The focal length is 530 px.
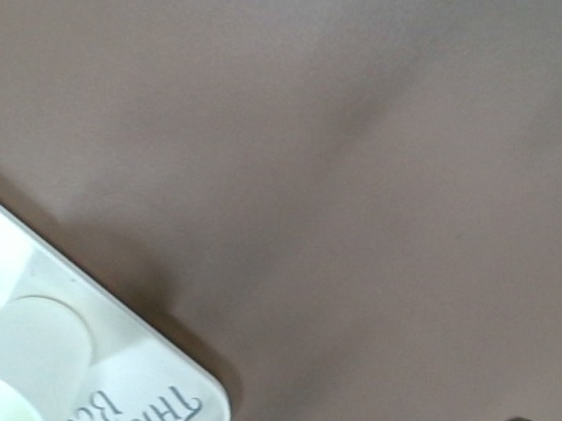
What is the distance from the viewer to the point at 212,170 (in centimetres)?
26.9

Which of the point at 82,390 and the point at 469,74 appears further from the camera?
the point at 82,390

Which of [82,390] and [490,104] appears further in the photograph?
[82,390]

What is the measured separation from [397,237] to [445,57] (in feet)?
0.296

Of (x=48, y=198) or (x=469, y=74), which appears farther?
(x=48, y=198)

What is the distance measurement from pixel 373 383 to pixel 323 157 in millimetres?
139

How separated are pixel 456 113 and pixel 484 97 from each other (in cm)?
1.5

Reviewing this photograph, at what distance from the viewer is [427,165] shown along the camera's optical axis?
26.4 centimetres

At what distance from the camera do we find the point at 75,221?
28.0 centimetres

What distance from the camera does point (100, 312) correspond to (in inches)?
11.50

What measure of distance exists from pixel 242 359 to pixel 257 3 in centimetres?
18.9

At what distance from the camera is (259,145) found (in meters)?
0.264

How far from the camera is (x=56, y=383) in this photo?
24.3cm

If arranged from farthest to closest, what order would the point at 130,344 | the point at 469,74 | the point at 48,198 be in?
the point at 130,344
the point at 48,198
the point at 469,74

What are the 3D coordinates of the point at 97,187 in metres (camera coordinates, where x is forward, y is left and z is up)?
(0.274, 0.094, 0.012)

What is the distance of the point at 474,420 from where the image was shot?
1.017 feet

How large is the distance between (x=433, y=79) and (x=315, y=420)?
206mm

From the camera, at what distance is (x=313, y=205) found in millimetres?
273

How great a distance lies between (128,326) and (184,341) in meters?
0.033

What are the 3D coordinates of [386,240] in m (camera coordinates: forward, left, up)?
(0.277, -0.056, -0.016)

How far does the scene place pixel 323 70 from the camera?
0.829ft

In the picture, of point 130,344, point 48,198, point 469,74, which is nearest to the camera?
point 469,74

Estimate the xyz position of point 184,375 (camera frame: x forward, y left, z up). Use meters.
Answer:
(0.303, 0.056, -0.097)
